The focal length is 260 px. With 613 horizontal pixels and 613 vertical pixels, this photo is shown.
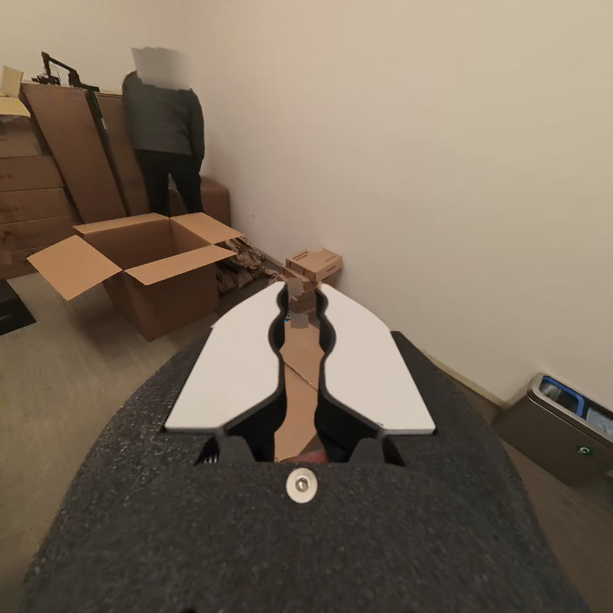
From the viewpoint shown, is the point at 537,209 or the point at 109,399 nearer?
the point at 537,209

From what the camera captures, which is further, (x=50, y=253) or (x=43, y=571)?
(x=50, y=253)

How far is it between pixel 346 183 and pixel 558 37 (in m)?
1.064

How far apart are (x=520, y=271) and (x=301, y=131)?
1.660 meters

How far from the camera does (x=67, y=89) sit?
68.63 inches

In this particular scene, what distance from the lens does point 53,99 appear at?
5.642 feet

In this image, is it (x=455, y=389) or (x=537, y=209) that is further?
(x=537, y=209)

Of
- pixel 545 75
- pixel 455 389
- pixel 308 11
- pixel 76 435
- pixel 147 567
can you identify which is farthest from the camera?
pixel 308 11

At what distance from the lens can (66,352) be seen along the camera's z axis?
1.550 metres

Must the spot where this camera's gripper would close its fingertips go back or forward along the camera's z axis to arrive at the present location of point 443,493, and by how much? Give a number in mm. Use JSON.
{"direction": "back", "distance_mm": 94}

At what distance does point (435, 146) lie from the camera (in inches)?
53.11

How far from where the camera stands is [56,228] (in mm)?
2038

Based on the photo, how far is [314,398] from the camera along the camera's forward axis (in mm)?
1090

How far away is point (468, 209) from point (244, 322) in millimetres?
1623

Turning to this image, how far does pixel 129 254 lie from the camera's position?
6.066 ft

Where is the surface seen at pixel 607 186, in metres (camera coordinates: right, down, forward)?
(1.191, -0.475, 1.019)

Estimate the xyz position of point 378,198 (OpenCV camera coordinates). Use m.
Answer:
(0.467, -0.701, 1.668)

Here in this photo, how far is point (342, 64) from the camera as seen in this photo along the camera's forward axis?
1507 millimetres

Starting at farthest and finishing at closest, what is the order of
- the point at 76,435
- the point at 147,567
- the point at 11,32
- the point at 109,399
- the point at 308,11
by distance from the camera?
the point at 11,32 → the point at 308,11 → the point at 109,399 → the point at 76,435 → the point at 147,567

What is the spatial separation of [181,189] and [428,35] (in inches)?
73.15

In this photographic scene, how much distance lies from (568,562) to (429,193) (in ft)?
5.917

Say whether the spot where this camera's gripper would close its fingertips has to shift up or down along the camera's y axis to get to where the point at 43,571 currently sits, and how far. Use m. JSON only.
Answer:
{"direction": "down", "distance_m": 0.052}

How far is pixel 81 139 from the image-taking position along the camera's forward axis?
190.7 cm

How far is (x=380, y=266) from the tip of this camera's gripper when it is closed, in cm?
181.1

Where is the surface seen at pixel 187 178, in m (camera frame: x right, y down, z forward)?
(-0.943, -1.011, 2.039)

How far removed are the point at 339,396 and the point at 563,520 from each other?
191.3cm

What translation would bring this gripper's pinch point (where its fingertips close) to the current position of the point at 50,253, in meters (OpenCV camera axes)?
(-1.435, -0.285, 1.302)
